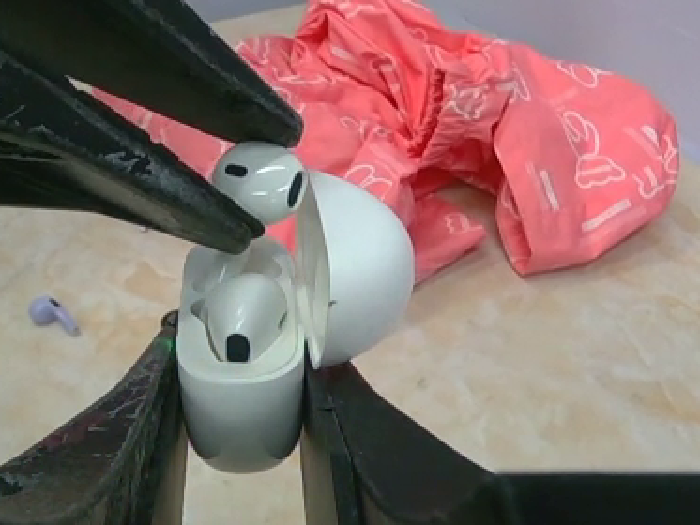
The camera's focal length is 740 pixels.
Locate the beige counter and estimate the distance from the camera (inches).

[648, 374], 18 inches

Find a glossy white oval charging case. Give the pixel, then the depth in inches.

[237, 430], 4 inches

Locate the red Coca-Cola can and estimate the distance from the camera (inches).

I can't answer that: there isn't a red Coca-Cola can in the photo.

nearer the camera? the spot at pixel [421, 317] or the spot at pixel [162, 351]

The spot at pixel [162, 351]

Compute the depth of the spot at pixel [2, 47] in camera coordinates. Measure in inches. A rough figure will do.

3 inches

